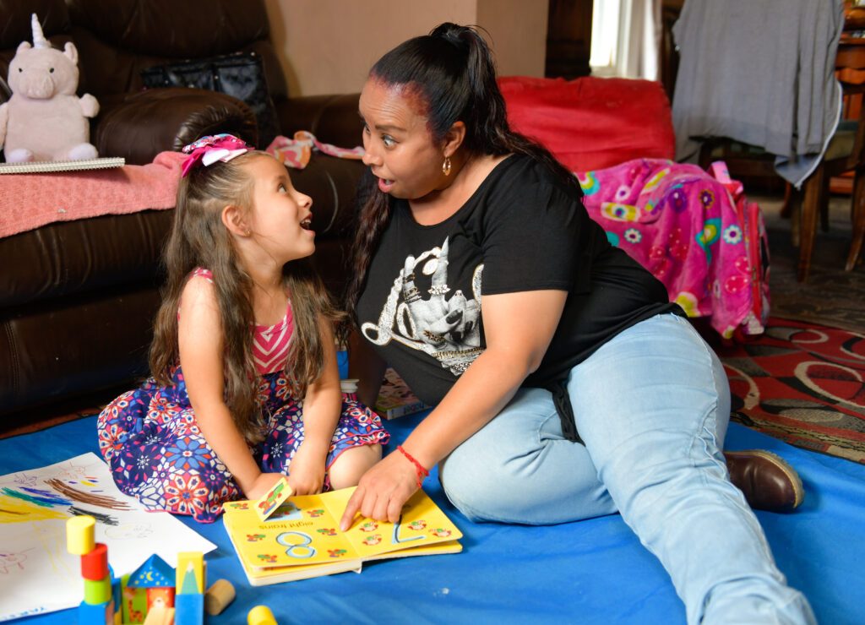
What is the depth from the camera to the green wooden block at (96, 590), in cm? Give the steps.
Edges: (84, 601), (109, 576)
True size parallel to the image plane ~ 3.6 cm
Size in pixels = sqrt((109 - 84)**2 + (601 - 576)**2) = 35 px
Focal length ~ 820 px
Distance from the camera = focal length * true size / size in pixels = 820 * 3.6 / 35 = 84.3 cm
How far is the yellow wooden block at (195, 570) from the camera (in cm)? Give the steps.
Edges: (191, 551), (191, 593)
True size parallel to the image plane ~ 4.5 cm
Size in pixels = 593 - 551 = 42 px
Distance from the camera = focal length * true size / size in pixels = 820 * 4.5 / 42 = 87.9 cm
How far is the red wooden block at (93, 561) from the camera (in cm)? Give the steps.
Edges: (96, 543), (96, 580)
True size parallel to the image plane ~ 3.7 cm
Size in pixels = 580 - 543 = 37 px
Distance from the camera = focal length * true size / size in pixels = 820 * 3.7 / 37 = 82.0 cm
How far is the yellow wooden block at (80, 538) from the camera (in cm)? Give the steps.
Edges: (80, 515), (80, 555)
True size parallel to the image plane ~ 3.9 cm
Size in pixels = 555 - 515 = 40 px
Distance from the camera = focal length * true size / size in pixels = 820 * 3.9 / 40 = 80.0 cm
